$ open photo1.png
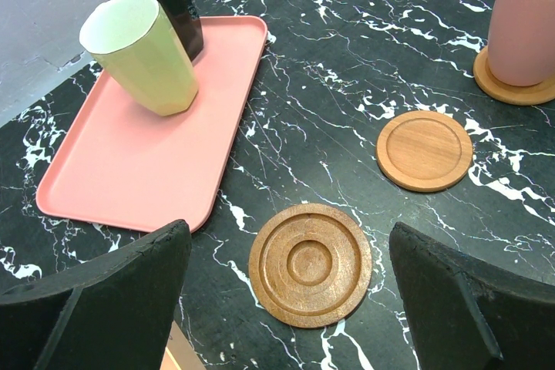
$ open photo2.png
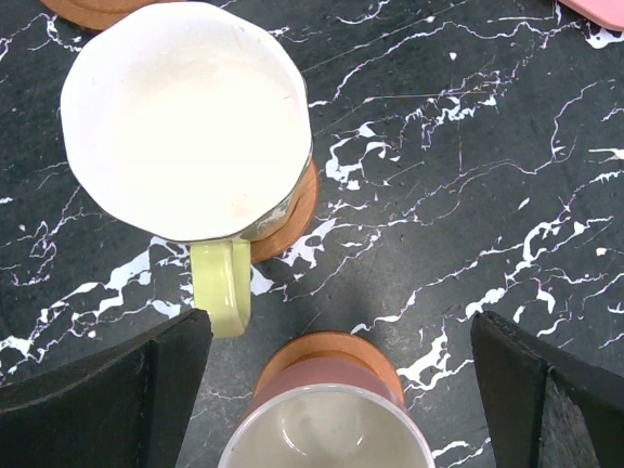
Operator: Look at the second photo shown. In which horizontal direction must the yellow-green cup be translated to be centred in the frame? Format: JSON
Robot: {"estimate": "right"}
